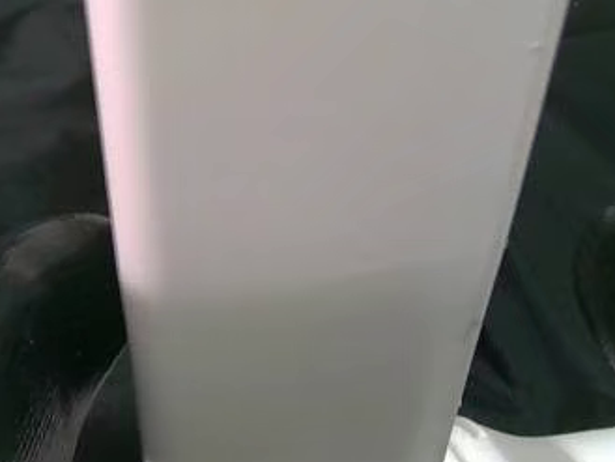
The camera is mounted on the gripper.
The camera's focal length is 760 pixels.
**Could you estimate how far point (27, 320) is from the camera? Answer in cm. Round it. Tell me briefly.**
The camera's distance to point (27, 320) comes out to 7cm.

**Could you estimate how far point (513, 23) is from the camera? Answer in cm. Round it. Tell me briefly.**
The camera's distance to point (513, 23) comes out to 6cm.

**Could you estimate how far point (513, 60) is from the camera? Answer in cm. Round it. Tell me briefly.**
The camera's distance to point (513, 60) comes out to 6cm.

